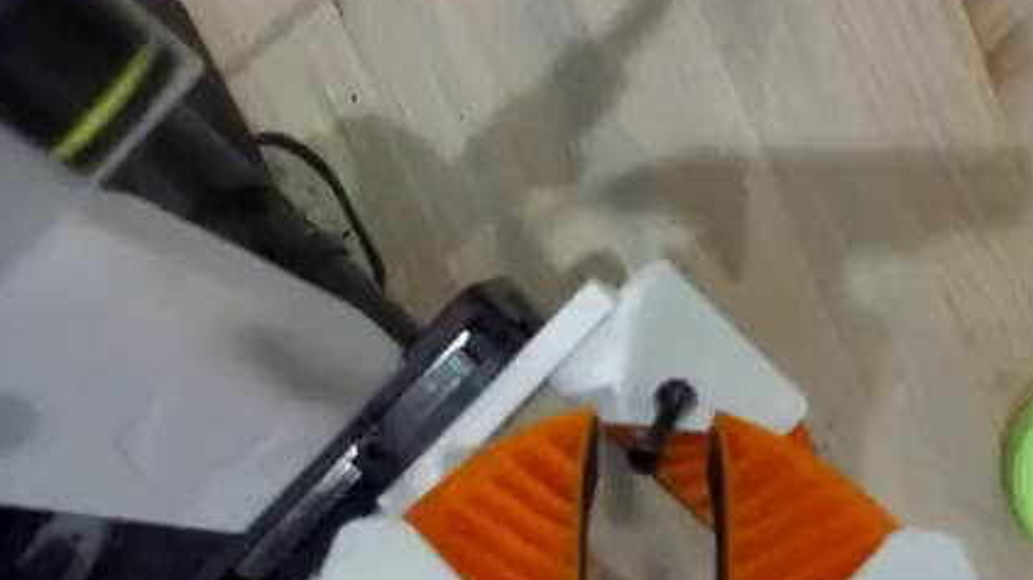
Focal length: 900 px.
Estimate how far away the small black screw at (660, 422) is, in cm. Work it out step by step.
Actual size ~ 2.5 cm
Endpoints: (634, 469), (684, 382)
Apparent size = sqrt((684 - 634)**2 + (469 - 382)**2) = 100 px
Distance from the camera = focal length * actual size / apparent size = 900 * 2.5 / 100 = 22.5 cm
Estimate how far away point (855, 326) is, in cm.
37.9
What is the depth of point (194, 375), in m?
0.16
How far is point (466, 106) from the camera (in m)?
0.38
